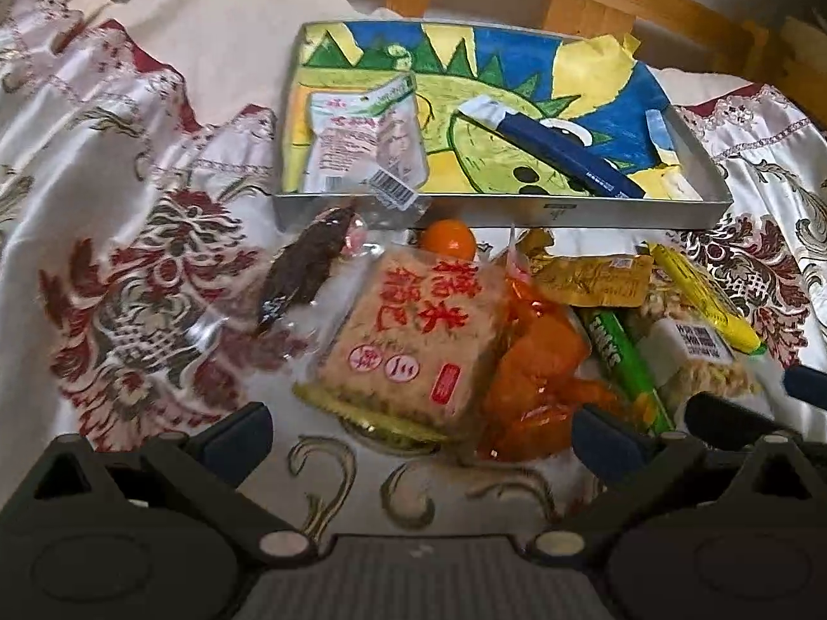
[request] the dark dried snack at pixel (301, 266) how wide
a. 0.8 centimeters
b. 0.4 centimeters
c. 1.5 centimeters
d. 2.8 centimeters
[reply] d
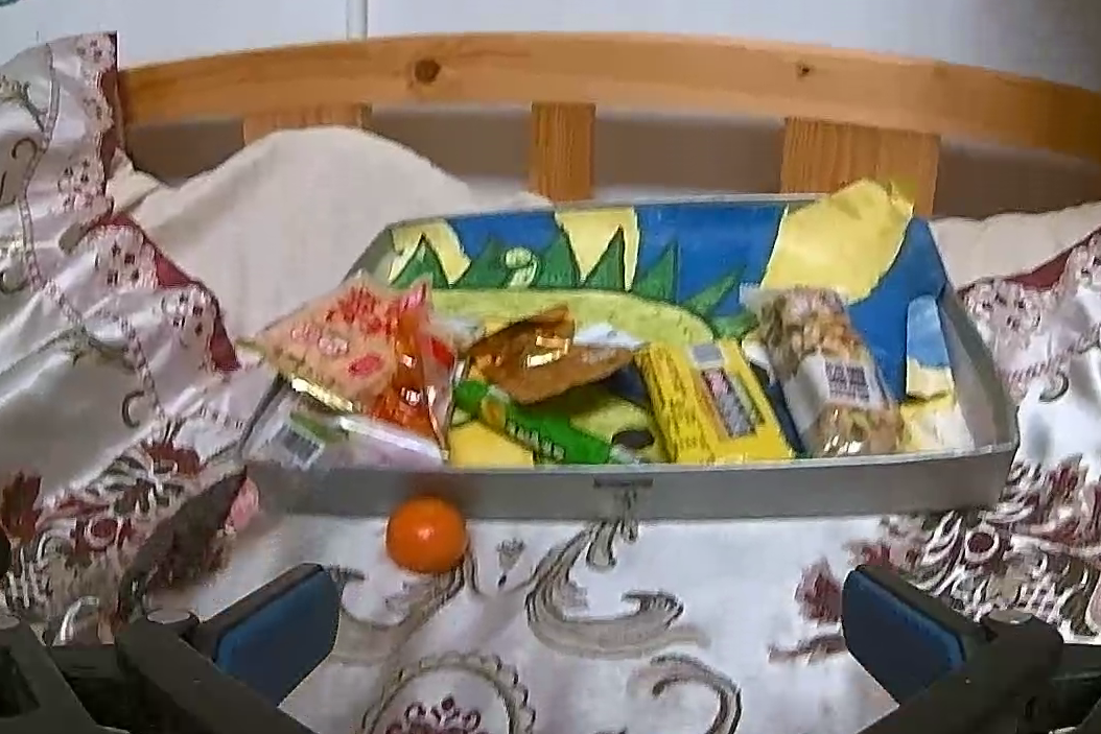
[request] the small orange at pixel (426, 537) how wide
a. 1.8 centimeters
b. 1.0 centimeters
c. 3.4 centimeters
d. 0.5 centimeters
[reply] c
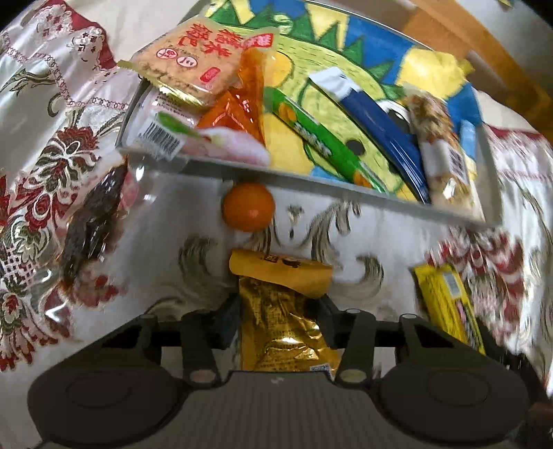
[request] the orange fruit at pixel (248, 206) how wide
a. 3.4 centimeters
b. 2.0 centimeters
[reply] a
